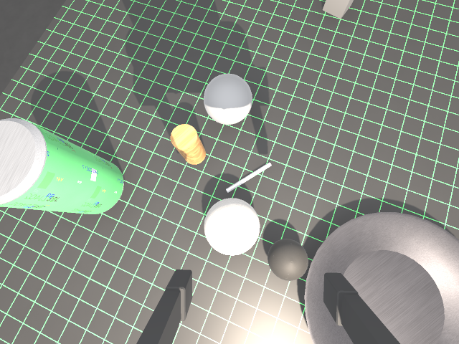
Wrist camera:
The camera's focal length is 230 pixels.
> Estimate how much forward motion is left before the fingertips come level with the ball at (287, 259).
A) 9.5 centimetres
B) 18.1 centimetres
A
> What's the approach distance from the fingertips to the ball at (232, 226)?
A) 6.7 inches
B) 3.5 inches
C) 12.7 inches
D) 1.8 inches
B
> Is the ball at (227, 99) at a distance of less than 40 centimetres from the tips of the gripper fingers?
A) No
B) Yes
B
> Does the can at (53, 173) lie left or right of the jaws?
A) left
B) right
A
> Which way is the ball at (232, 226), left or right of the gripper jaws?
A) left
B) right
A
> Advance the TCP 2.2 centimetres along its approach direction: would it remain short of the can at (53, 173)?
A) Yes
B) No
A
